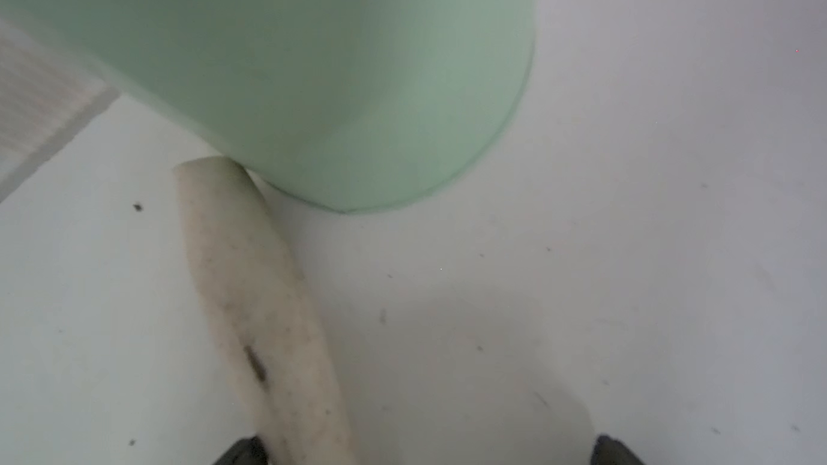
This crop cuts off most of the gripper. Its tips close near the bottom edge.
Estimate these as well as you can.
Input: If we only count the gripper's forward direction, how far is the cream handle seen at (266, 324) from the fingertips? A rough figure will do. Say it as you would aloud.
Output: Two centimetres
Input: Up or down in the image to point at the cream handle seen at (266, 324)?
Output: Up
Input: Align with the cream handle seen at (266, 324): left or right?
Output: Left
